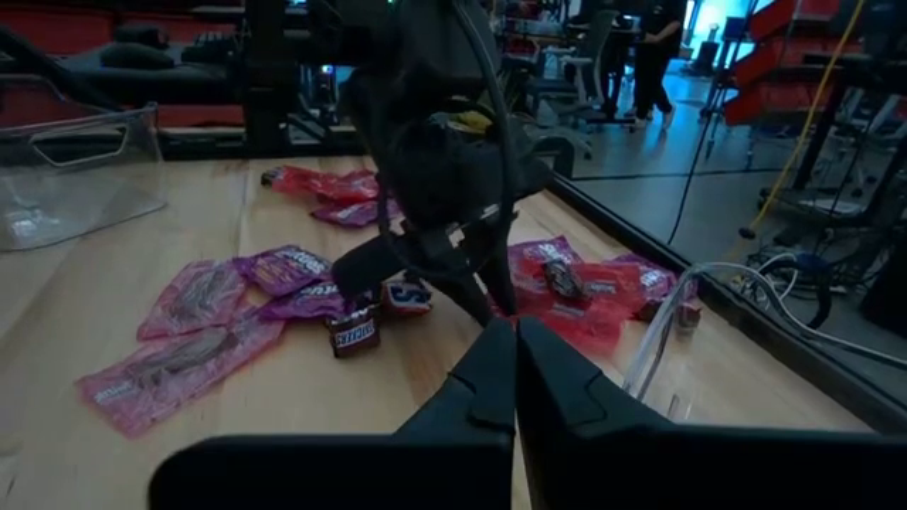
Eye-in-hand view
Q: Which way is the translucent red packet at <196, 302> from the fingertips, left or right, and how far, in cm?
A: 21.0 centimetres left, roughly.
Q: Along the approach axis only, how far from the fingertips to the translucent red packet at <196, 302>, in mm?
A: 219 millimetres forward.
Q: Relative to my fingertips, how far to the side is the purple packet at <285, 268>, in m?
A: Around 0.153 metres left.
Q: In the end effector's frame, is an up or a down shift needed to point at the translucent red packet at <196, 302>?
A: Shift down.
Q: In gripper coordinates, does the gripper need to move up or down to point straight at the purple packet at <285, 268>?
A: Move down.
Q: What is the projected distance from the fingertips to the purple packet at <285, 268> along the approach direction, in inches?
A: Still 10.1 inches.
